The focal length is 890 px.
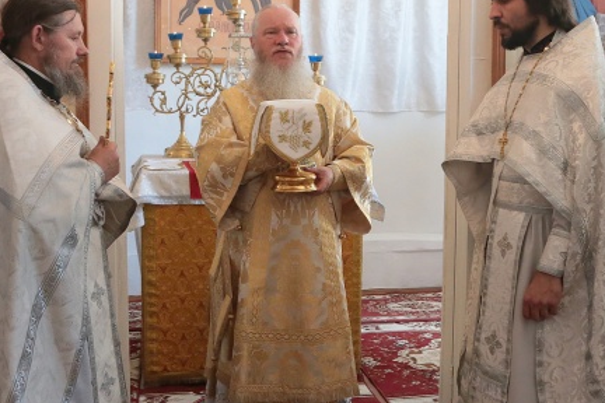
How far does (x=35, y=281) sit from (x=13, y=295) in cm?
8

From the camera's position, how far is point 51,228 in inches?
102

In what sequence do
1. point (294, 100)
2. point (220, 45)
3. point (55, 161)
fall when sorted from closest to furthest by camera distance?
point (55, 161), point (294, 100), point (220, 45)

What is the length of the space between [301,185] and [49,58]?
3.48 ft

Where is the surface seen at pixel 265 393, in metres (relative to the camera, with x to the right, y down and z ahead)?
(-0.15, 0.78, 3.62)

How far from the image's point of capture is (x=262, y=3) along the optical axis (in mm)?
7583

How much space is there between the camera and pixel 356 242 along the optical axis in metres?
5.43

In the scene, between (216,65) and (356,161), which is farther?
(216,65)

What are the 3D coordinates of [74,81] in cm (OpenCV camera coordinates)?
(-75, -40, 293)

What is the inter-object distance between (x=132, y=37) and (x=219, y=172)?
413 cm

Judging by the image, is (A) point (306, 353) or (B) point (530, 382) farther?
(A) point (306, 353)

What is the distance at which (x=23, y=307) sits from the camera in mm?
2576

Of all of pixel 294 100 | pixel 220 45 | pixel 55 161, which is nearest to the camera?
pixel 55 161

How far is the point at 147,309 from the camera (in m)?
5.16

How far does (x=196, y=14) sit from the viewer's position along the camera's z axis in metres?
7.46

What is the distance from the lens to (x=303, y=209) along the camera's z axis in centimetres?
369

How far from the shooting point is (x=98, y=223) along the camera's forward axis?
291cm

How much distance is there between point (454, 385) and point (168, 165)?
2257mm

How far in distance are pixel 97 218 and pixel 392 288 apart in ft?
17.8

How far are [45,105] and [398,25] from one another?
5615 mm

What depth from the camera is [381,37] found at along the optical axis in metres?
7.95

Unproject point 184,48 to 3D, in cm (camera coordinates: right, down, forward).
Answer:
(-99, -129, 745)

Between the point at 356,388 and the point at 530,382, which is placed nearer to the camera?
the point at 530,382
